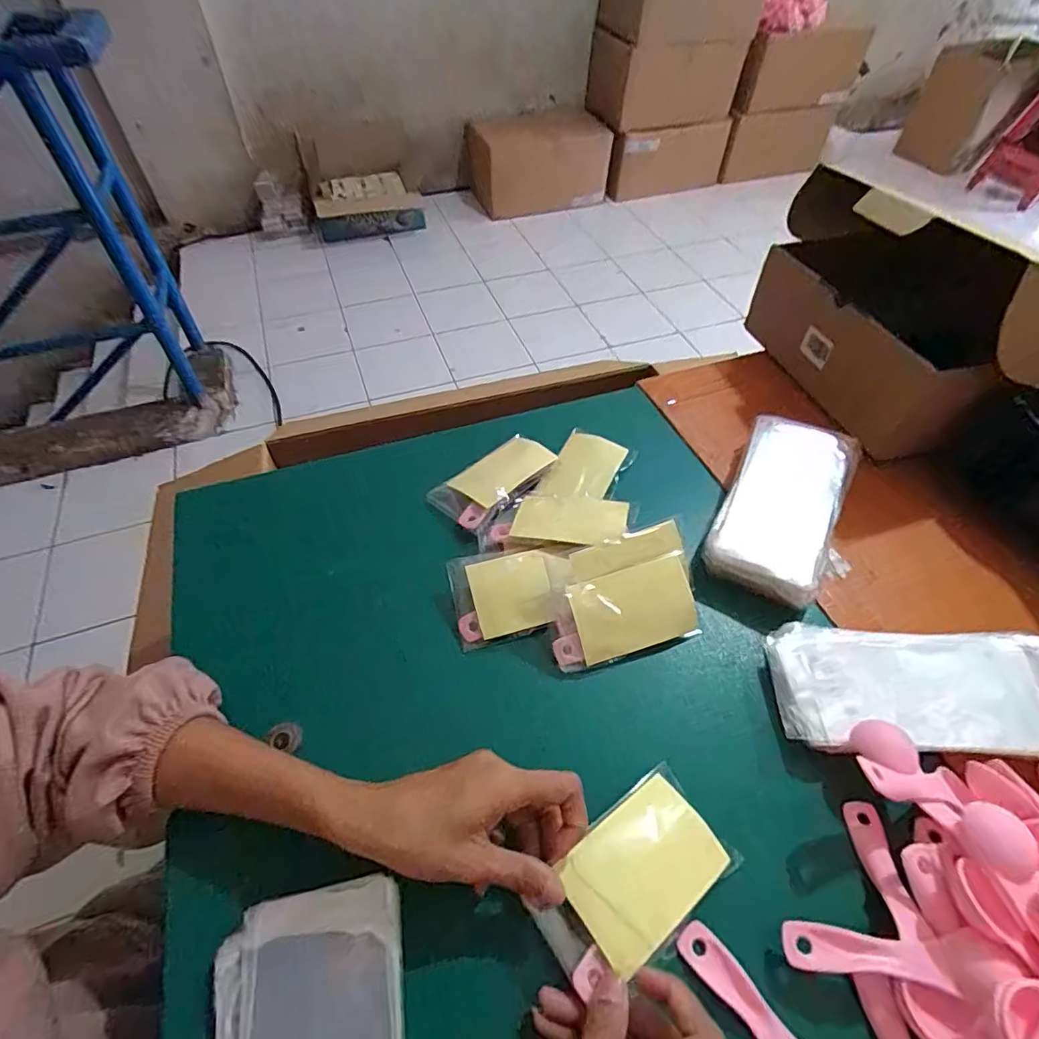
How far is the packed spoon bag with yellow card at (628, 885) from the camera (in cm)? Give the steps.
Endpoints: (554, 956), (700, 815)
Real size ≈ 11.5 cm
Apparent size = √((700 − 554)² + (956 − 815)²) = 203 px
Focal length ≈ 530 px
Distance from the camera = focal length × real size / apparent size = 530 × 11.5 / 203 = 30.0 cm
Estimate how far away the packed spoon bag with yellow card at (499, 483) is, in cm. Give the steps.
Endpoints: (447, 517), (539, 442)
Real size ≈ 10.9 cm
Apparent size = √((539 − 447)² + (517 − 442)²) = 119 px
Distance from the camera = focal length × real size / apparent size = 530 × 10.9 / 119 = 48.5 cm
